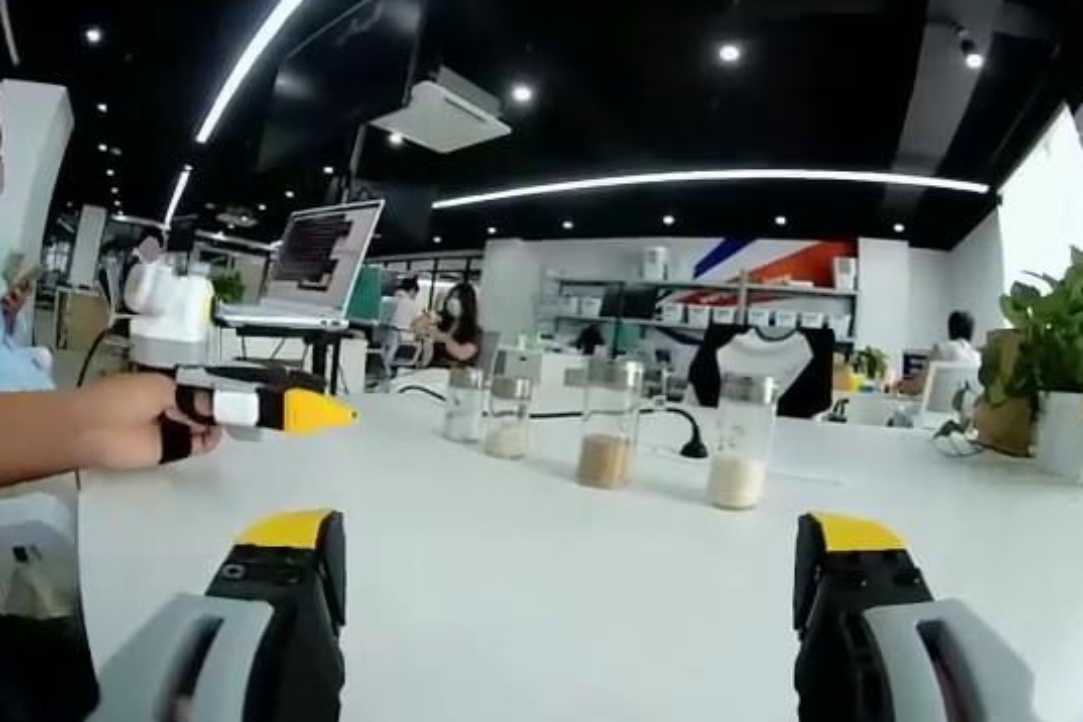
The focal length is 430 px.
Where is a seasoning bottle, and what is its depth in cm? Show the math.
Pixel: (612, 394)
Opposite edges: (584, 421), (636, 426)
Apparent size = √((636 − 584)² + (426 − 421)²) = 52 px
True size ≈ 4.9 cm
Depth = focal length × true size / apparent size = 430 × 4.9 / 52 = 40.5 cm
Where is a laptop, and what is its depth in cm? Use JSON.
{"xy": [321, 253], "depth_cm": 74.7}
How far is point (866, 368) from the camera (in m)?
2.46
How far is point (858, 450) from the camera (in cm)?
58.7
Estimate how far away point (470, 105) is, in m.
2.78
